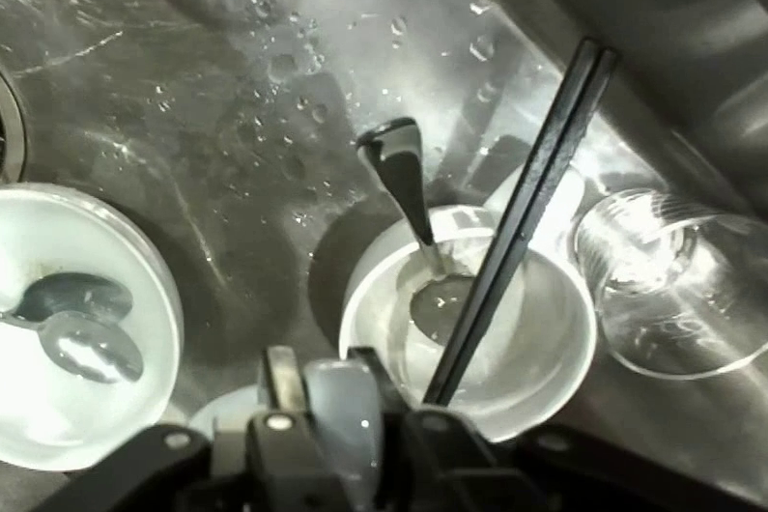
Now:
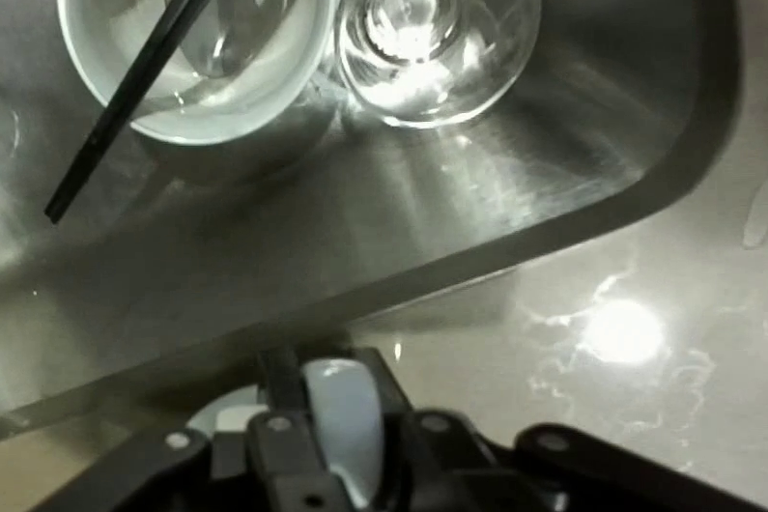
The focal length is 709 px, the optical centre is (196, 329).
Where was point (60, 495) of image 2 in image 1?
on the gripper
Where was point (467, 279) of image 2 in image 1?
out of view
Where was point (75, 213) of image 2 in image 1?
hidden
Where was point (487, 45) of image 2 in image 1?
[727, 250]
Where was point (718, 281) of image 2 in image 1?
out of view
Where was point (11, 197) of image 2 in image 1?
hidden
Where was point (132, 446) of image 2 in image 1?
on the gripper
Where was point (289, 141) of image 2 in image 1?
hidden
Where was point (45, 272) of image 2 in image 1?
out of view
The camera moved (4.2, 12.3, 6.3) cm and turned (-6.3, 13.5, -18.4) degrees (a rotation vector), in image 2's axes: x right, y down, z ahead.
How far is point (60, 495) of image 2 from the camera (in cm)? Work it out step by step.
Match in image 1: it moves with the camera, so can't triangulate
Estimated depth ≈ 10.7 cm
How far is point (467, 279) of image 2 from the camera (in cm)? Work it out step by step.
Match in image 1: out of view, so can't triangulate
Estimated depth ≈ 20.8 cm
